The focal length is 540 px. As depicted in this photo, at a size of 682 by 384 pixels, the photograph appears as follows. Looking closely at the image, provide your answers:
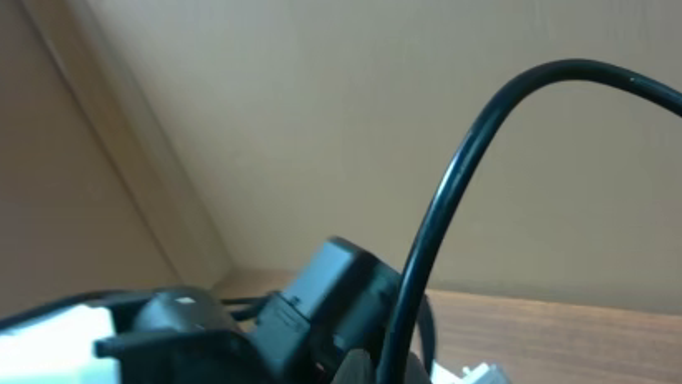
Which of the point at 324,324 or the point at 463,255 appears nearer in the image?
the point at 324,324

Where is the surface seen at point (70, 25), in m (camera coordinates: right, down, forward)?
(-0.434, -0.269, 0.895)

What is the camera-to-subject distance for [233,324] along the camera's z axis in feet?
0.88

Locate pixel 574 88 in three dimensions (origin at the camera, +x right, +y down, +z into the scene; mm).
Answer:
(233, -102, 515)

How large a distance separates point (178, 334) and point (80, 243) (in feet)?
2.44

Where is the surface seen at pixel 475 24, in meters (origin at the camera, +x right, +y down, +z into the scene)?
(0.139, -0.172, 0.540)

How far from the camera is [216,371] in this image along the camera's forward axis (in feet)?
0.83

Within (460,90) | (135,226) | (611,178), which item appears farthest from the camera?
(135,226)

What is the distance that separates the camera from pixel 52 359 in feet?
0.75

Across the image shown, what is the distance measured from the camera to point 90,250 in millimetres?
915

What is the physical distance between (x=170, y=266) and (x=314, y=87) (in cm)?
48.6

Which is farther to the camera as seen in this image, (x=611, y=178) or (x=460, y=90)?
(x=460, y=90)

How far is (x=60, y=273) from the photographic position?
2.892ft

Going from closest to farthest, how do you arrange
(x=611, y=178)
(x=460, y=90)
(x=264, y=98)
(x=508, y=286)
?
(x=611, y=178)
(x=460, y=90)
(x=508, y=286)
(x=264, y=98)

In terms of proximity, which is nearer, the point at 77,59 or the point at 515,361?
the point at 515,361

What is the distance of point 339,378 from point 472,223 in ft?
2.08

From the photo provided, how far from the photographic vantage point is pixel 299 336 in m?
0.29

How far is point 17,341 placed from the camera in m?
0.24

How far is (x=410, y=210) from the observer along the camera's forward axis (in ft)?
2.44

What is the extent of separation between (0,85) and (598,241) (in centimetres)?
85.2

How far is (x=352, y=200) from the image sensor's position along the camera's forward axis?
801 mm

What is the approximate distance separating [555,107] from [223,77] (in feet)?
1.62

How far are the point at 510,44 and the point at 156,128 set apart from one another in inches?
26.99
